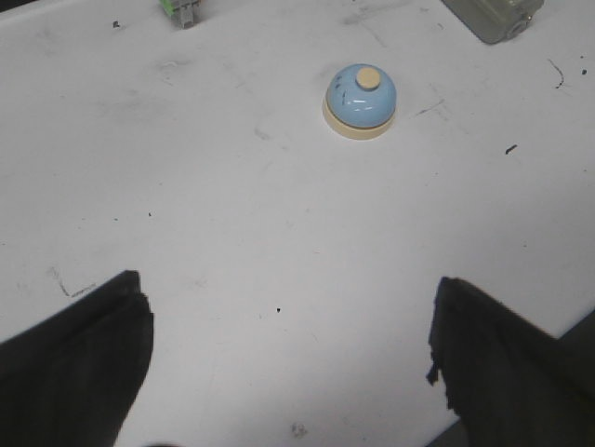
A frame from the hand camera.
viewer distance to the spot at pixel (403, 182)	14.9 inches
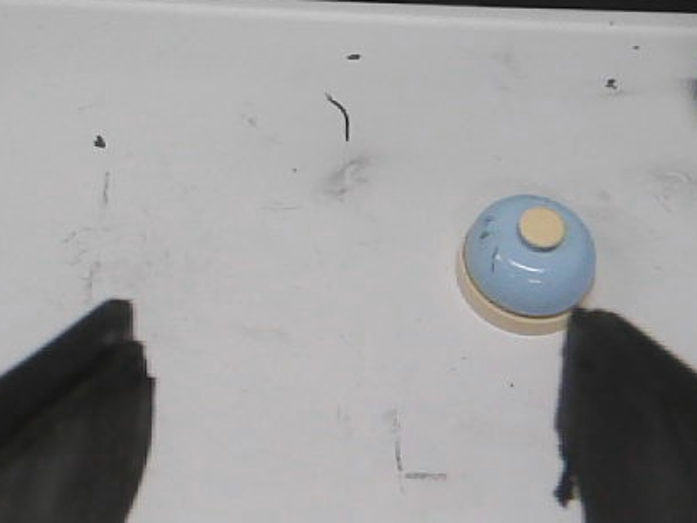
viewer distance to the spot at pixel (498, 491)	13.7 inches
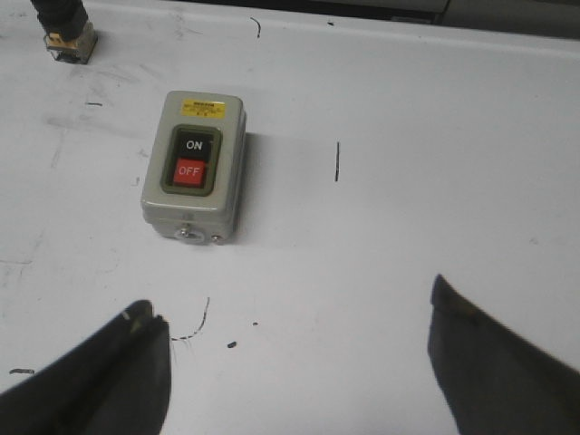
viewer distance to the spot at pixel (33, 420)	2.6 inches
